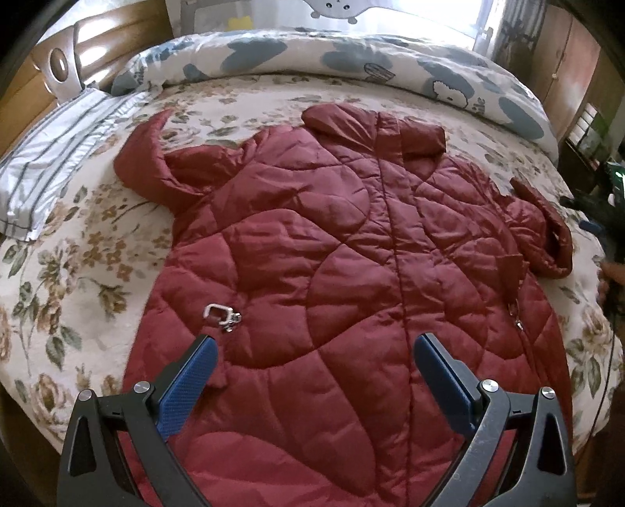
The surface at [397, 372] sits 187 millimeters from the camera.
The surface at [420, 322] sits 214 millimeters from the camera.
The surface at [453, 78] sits 631 millimeters from the camera.
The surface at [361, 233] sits 268 millimeters from the camera.
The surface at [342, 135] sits 372 millimeters from the camera.
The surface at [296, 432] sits 159 millimeters from the camera.
